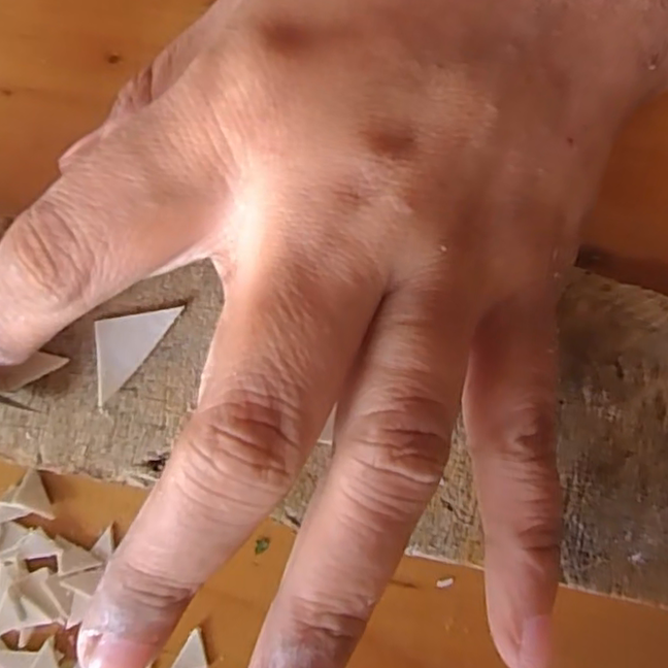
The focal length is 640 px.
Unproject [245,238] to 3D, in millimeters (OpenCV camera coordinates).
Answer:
(-14, -16, 103)

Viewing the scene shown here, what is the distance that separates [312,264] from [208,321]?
0.148 ft

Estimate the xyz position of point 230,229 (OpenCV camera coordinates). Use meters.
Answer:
(-0.017, -0.017, 0.104)

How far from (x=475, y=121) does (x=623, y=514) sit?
7.9 centimetres

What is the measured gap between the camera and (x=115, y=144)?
0.321 ft

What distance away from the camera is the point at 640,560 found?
119mm

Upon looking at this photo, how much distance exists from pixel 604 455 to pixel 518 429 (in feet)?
0.098

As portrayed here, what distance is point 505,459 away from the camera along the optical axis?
10.6cm

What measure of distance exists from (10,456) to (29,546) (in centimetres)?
2.3

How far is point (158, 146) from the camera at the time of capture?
9.7cm

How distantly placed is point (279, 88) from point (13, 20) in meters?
0.110

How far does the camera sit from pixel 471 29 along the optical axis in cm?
10.0

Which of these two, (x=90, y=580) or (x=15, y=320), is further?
(x=90, y=580)

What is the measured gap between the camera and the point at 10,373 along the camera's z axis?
0.428ft

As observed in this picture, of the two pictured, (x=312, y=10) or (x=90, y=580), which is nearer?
(x=312, y=10)

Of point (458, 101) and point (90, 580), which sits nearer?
point (458, 101)

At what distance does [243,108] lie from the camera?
94mm

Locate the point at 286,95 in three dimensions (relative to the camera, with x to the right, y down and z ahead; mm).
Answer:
(-7, -35, 94)

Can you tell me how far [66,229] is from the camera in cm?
9.9

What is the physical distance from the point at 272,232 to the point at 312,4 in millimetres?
36

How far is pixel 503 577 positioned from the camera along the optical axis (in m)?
0.105
